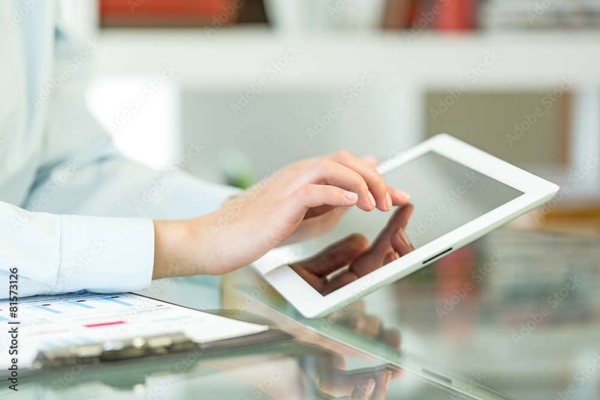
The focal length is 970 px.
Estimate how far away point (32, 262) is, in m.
0.611
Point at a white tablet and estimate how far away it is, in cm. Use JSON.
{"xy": [426, 222], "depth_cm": 65.7}
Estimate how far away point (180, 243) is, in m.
0.640
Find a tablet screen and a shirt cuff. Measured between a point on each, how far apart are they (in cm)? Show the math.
Tablet screen: pixel (412, 221), depth: about 66.5 cm
Shirt cuff: pixel (105, 255), depth: about 62.7 cm
Offset in the image plane: about 20.3 cm
Depth offset = 66.5 - 62.7 = 3.8 cm
Total distance = sqrt(offset in the image plane^2 + depth offset^2) = sqrt(20.3^2 + 3.8^2) = 20.7 cm
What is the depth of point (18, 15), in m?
0.806
